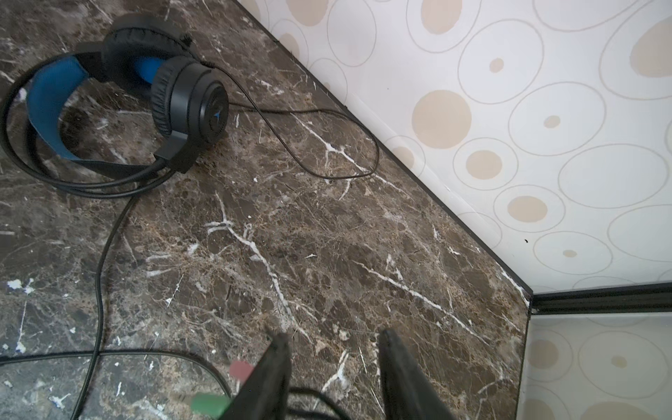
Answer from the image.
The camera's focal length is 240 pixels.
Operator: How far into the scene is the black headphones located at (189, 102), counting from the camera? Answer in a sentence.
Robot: From where the picture was taken, the black headphones located at (189, 102) are about 266 millimetres away.
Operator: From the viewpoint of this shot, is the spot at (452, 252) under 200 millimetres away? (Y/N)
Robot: N
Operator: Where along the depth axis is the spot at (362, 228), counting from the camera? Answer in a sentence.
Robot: Looking through the camera, the spot at (362, 228) is about 397 millimetres away.
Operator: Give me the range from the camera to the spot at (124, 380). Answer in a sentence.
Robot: The photo places the spot at (124, 380) at a depth of 228 millimetres.
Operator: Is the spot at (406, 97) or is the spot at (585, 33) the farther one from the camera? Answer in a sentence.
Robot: Out of the spot at (406, 97) and the spot at (585, 33), the one further from the camera is the spot at (406, 97).
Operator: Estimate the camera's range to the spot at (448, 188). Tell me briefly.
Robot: The spot at (448, 188) is at a depth of 503 millimetres.
